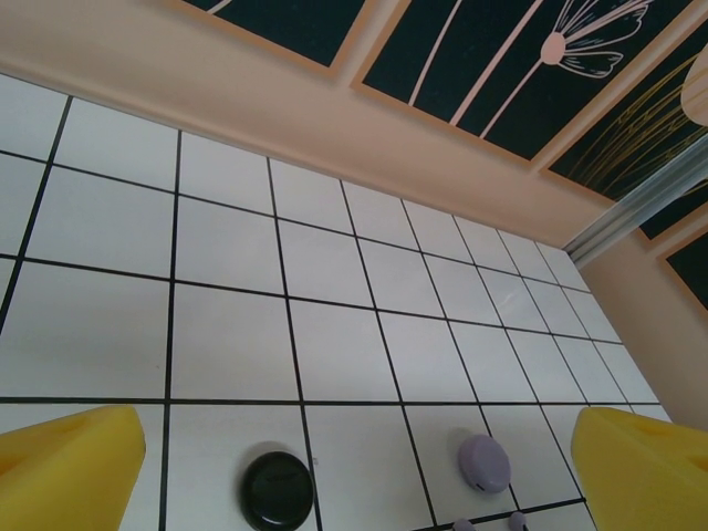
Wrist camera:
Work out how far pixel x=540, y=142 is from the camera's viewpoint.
63.4 centimeters.
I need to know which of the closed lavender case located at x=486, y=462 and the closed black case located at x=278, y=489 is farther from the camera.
The closed lavender case.
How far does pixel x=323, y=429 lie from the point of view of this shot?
33.6 centimeters.
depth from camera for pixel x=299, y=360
36.5 centimeters.
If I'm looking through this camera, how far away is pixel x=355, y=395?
37.1 centimeters.
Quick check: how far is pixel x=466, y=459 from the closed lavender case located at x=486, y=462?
1.7 centimeters.
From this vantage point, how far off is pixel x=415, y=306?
48.6 centimeters.
